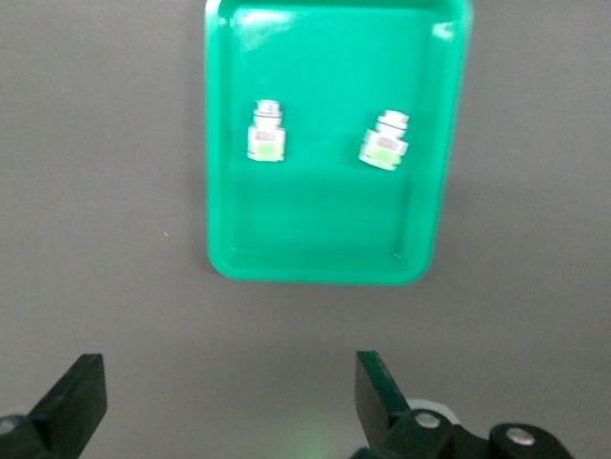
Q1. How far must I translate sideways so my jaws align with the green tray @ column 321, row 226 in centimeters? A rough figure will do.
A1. Right: 9 centimeters.

